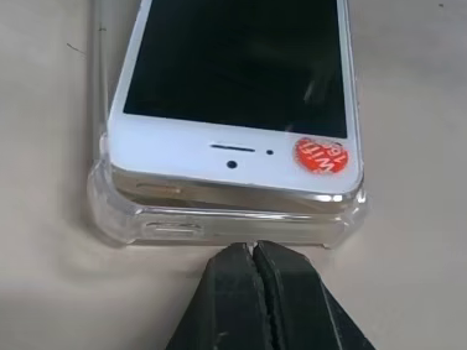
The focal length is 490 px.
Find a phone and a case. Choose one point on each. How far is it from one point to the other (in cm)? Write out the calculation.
Phone: pixel (234, 102), depth ≈ 11.0 cm
Case: pixel (126, 219), depth ≈ 9.7 cm
Gap in the image plane ≈ 3.5 cm
Depth gap = 11.0 - 9.7 = 1.3 cm
Straight-line distance = √(gap in the image plane² + depth gap²) = √(3.5² + 1.3²) = 3.7 cm
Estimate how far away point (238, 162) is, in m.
0.101
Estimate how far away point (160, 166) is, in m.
0.097
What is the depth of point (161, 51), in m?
0.114
